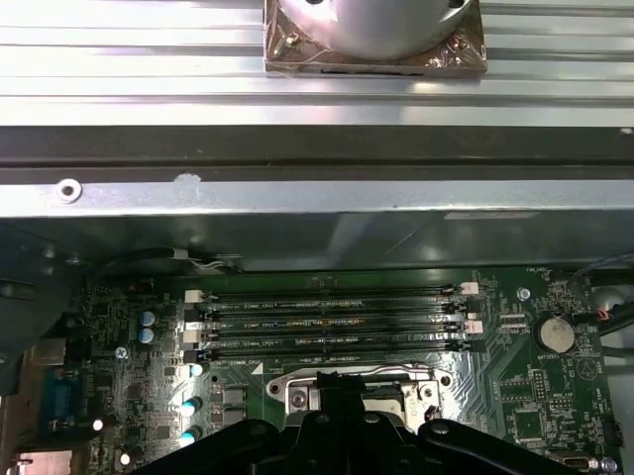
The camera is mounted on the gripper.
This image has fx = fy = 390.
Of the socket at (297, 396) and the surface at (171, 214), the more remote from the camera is the socket at (297, 396).
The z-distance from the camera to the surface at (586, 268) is 23.1 cm.
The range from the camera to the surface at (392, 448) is 9.7 cm.
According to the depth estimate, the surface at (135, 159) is 7.8 cm from the camera.
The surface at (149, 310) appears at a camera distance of 22.0 cm.
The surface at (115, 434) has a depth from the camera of 20.5 cm.
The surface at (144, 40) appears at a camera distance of 27.8 cm.
